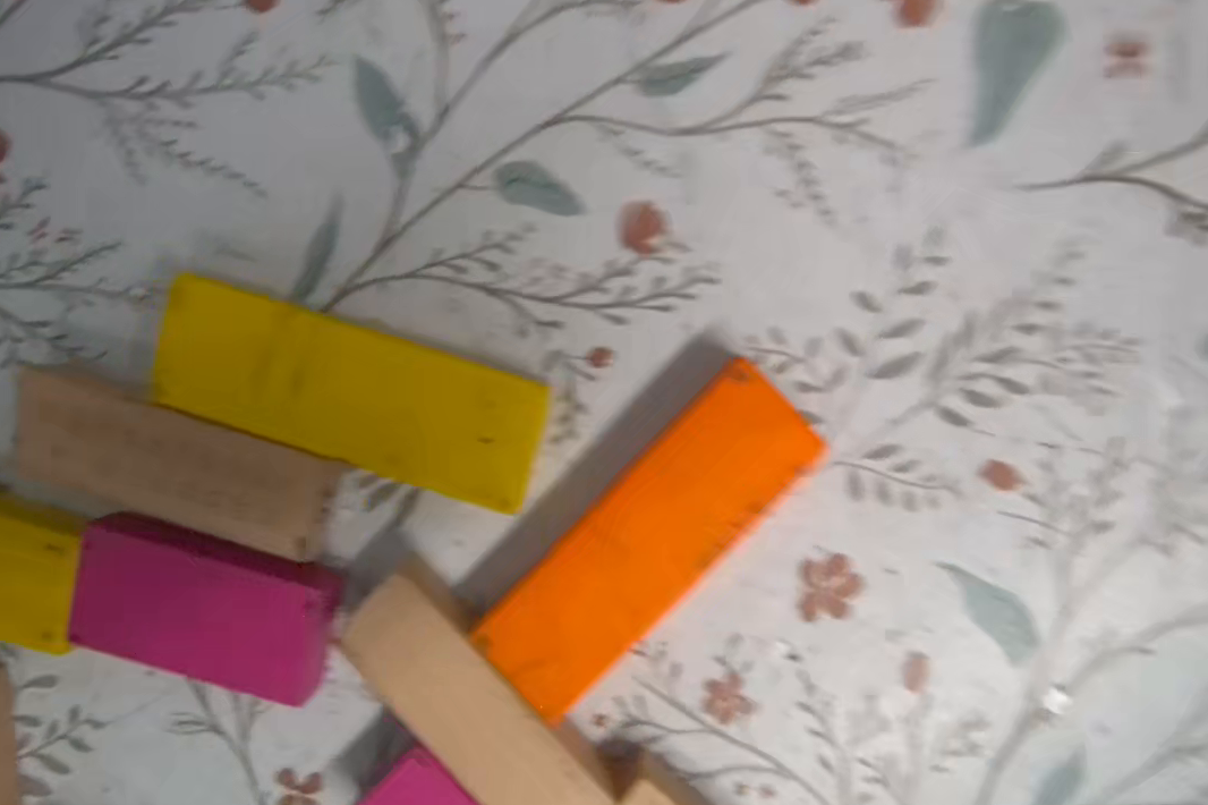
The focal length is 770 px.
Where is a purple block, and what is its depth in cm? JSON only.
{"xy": [190, 604], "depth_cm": 18.2}
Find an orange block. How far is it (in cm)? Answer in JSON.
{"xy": [726, 457], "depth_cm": 17.1}
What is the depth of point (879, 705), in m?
0.188
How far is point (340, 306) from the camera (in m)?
0.186
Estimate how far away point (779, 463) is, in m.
0.170
